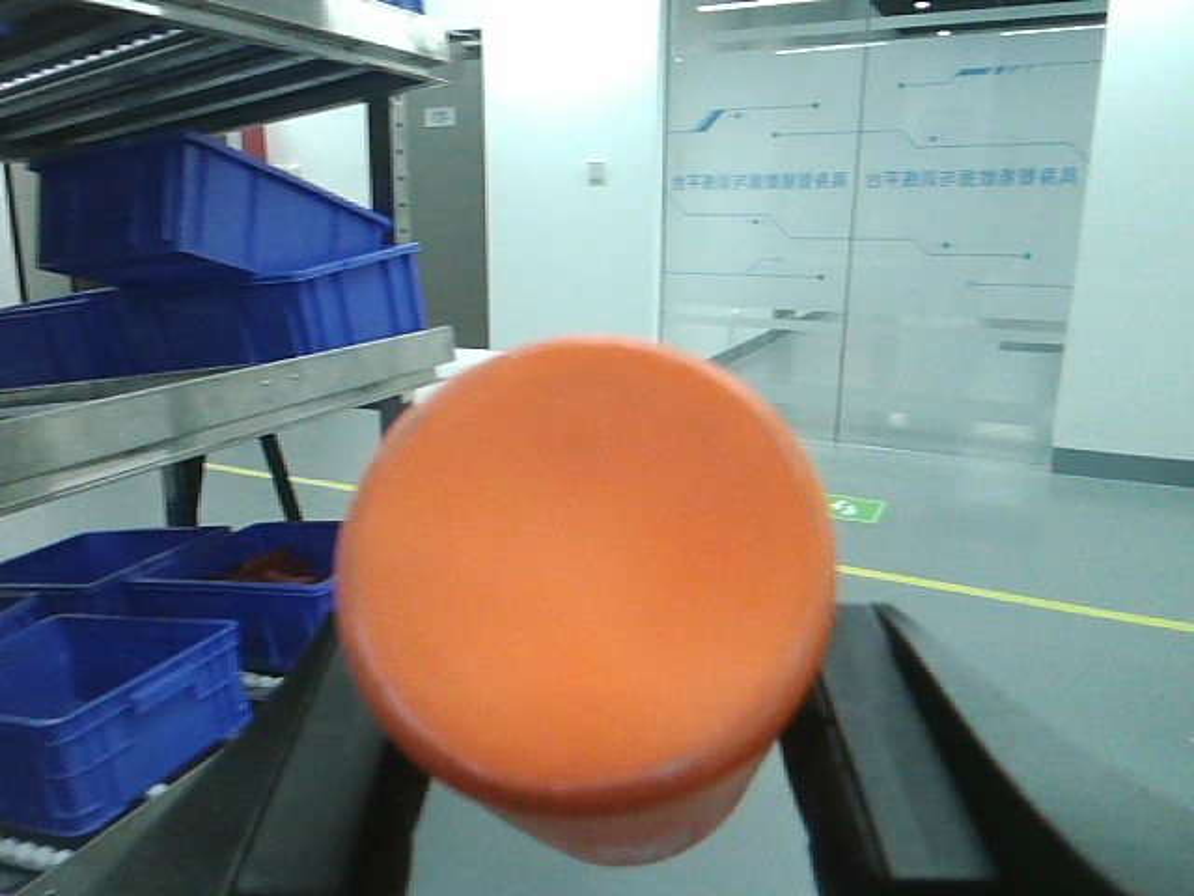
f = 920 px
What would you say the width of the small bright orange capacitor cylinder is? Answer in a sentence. The small bright orange capacitor cylinder is roughly 4.3 centimeters across.
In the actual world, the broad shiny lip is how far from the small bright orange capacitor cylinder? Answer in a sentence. A straight line from the broad shiny lip to the small bright orange capacitor cylinder would be 103.9 centimeters long.
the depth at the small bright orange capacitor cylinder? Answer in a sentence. Measured from the camera, the small bright orange capacitor cylinder is 8.0 centimeters away.
